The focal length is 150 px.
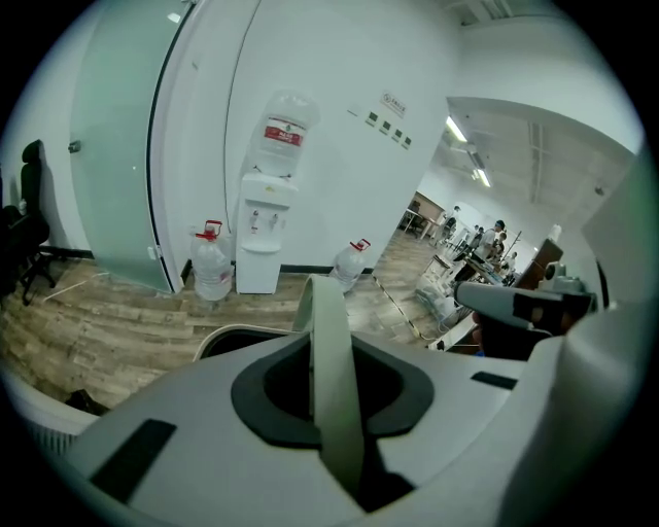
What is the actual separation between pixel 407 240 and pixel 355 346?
4.285 m

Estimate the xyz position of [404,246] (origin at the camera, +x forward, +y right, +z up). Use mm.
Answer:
(3288, 1679, 324)

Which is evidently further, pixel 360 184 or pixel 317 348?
pixel 360 184

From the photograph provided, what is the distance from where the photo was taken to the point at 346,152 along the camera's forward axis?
930 millimetres

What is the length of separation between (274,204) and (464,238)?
505.7 cm

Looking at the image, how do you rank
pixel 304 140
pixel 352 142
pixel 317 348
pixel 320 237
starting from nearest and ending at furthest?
pixel 317 348, pixel 304 140, pixel 352 142, pixel 320 237

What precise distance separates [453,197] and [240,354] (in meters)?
6.050

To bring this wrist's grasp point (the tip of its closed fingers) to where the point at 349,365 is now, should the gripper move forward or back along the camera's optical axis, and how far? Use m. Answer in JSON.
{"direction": "back", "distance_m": 0.029}

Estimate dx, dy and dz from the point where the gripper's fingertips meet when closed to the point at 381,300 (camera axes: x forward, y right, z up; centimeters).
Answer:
(141.5, 52.6, -35.0)

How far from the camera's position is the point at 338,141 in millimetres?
866

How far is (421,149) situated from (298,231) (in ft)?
4.211

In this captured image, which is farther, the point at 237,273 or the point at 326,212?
the point at 326,212

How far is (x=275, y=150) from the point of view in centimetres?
61.6

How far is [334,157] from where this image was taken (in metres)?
0.930

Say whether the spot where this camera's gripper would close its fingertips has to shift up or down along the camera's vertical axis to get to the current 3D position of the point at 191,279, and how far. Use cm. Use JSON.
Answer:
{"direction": "down", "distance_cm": 8.8}

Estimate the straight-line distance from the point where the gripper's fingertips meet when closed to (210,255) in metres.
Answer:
0.913

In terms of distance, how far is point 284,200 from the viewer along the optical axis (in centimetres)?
74.8

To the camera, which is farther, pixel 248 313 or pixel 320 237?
pixel 320 237

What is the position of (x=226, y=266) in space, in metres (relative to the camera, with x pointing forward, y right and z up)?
(0.827, -0.617, -0.031)

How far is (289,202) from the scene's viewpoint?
0.764 meters

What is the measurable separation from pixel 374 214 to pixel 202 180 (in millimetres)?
1320

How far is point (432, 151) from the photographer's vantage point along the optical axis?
1.098 meters

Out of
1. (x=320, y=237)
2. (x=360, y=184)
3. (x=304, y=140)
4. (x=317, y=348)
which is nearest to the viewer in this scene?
(x=317, y=348)

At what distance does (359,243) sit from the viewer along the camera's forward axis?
1.291 metres

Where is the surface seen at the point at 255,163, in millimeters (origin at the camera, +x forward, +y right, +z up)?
(666, -372, 496)

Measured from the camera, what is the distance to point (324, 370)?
7.7 cm

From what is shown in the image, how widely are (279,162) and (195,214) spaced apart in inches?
26.06
